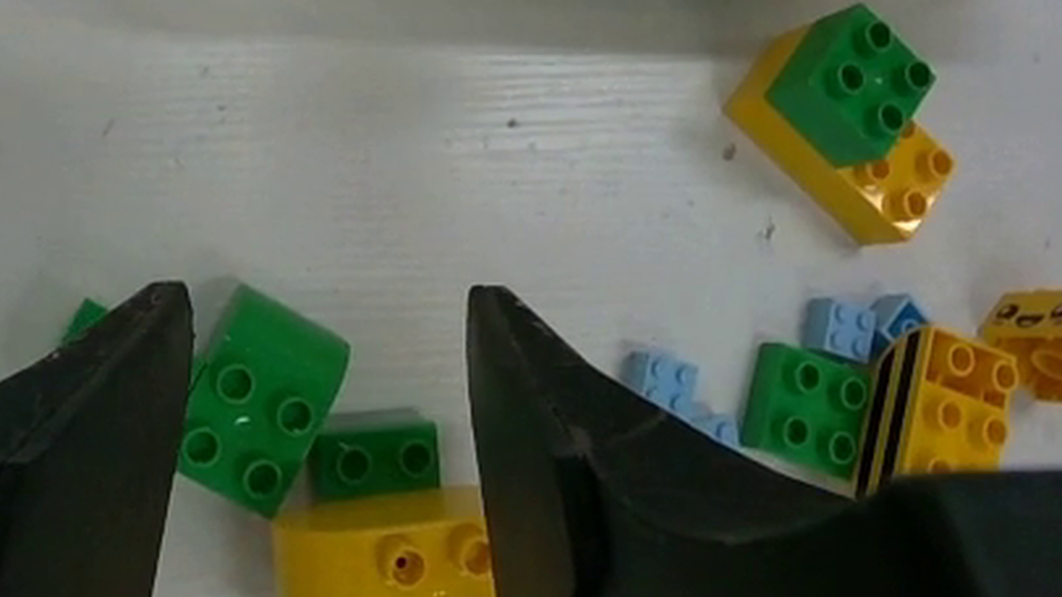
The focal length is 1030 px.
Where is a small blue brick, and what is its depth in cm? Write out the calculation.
Position in the image: (838, 325)
Endpoints: (803, 320), (872, 337)
Apparent size = √((872 − 803)² + (337 − 320)²) = 71 px
True size ≈ 2.0 cm
Depth = focal length × true size / apparent size = 1030 × 2.0 / 71 = 29.0 cm
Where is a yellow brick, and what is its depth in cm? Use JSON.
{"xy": [880, 200], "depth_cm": 29.6}
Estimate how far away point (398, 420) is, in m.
0.268
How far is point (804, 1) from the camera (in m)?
0.320
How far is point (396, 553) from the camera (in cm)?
21.1
